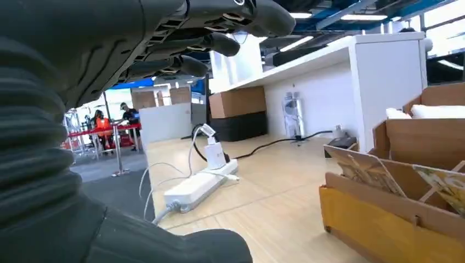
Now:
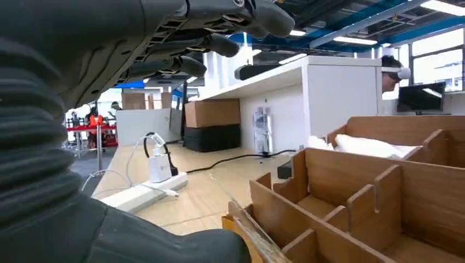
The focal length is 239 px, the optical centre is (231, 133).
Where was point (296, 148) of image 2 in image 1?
[333, 128]
